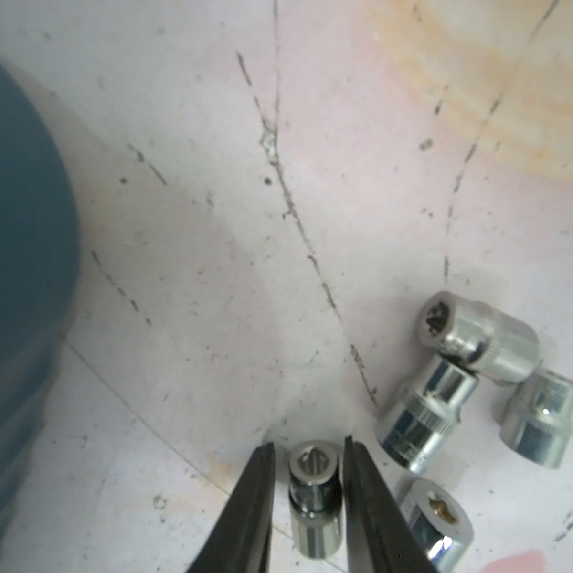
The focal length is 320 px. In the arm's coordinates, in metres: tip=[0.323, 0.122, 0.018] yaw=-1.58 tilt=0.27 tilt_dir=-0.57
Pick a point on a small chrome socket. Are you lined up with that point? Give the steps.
Small chrome socket: pixel (315, 500)
Spot straight below the gripper: (307, 463)
Error right in the image ≈ 0.001 m
Error up in the image ≈ -0.003 m
Image right, in the arm's axes = (cos(yaw), sin(yaw)) = (cos(-1.58), sin(-1.58)) = (-0.009, -1.000)
Image up, in the arm's axes = (-sin(yaw), cos(yaw)) = (1.000, -0.009)
Move = error right × image right + error up × image up = 0.001 × (-0.009, -1.000) + (-0.003) × (1.000, -0.009) = (-0.003, -0.001) m
Target = tip + move = (0.323, 0.122) + (-0.003, -0.001) = (0.320, 0.121) m
Length of the move = √((-0.003)² + (-0.001)²) = 0.003 m
Lined up (within 0.02 m)? 0.003 < 0.02, so yes
